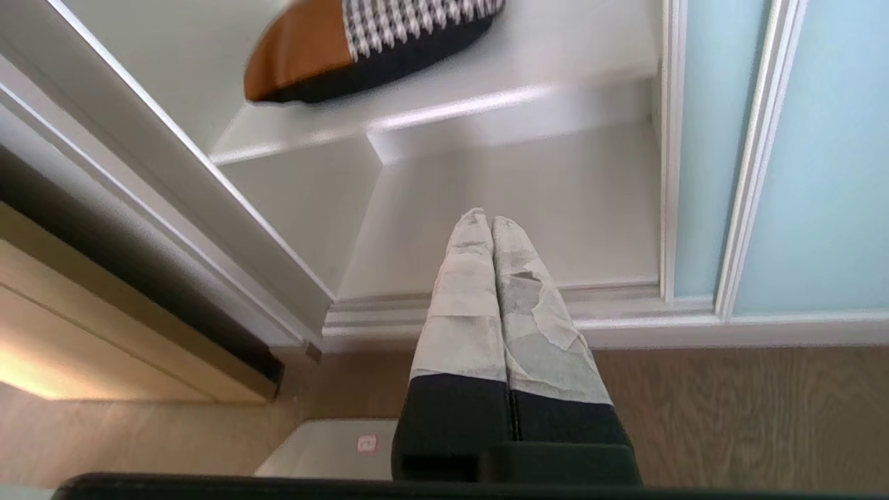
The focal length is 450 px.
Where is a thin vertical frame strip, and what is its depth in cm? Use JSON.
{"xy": [764, 112], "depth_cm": 45.6}
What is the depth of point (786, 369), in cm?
76.4
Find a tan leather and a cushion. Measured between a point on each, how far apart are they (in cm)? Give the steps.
Tan leather: at (301, 49), depth ~ 65.4 cm
Cushion: at (341, 46), depth ~ 63.6 cm
Difference in the image plane ~ 6.3 cm
Depth difference = 65.4 - 63.6 = 1.8 cm
Distance = sqrt(difference in the image plane**2 + depth difference**2) = sqrt(6.3**2 + 1.8**2) = 6.6 cm
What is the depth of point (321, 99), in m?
0.69
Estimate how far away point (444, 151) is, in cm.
123.1
